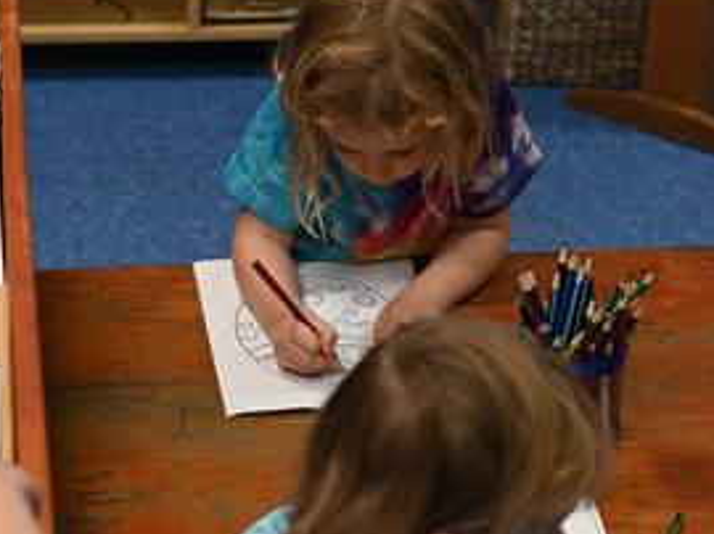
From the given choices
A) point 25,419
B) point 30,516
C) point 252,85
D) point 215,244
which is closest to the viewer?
point 30,516

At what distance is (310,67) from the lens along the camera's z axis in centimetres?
179

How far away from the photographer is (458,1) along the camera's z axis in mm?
1825

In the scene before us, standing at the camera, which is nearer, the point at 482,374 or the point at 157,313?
the point at 482,374

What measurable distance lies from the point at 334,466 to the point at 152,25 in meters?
2.81

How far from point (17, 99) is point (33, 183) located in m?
1.57

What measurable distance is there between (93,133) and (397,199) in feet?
6.16

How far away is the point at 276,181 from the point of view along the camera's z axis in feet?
6.44

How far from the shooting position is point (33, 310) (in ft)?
5.17

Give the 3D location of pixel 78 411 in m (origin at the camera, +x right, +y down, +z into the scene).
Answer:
(-0.25, 0.13, 1.77)

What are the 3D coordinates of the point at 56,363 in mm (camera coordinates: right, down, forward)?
(-285, 92, 1838)

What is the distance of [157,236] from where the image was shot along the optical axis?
11.1 ft

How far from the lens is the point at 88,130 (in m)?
3.78

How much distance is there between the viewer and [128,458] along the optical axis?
5.61ft

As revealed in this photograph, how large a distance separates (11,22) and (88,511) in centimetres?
70

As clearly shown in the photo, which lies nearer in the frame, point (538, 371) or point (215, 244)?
point (538, 371)

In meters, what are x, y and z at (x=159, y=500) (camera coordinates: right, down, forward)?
(-0.17, 0.20, 1.66)

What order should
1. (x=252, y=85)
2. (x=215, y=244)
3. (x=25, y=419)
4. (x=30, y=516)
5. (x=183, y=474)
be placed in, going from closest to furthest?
(x=30, y=516) < (x=25, y=419) < (x=183, y=474) < (x=215, y=244) < (x=252, y=85)

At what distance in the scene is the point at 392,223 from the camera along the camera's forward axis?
2008 mm

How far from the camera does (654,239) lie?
3496 millimetres

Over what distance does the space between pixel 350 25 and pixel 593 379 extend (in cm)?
39

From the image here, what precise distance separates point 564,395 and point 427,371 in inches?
3.7

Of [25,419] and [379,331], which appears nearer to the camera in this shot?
[25,419]
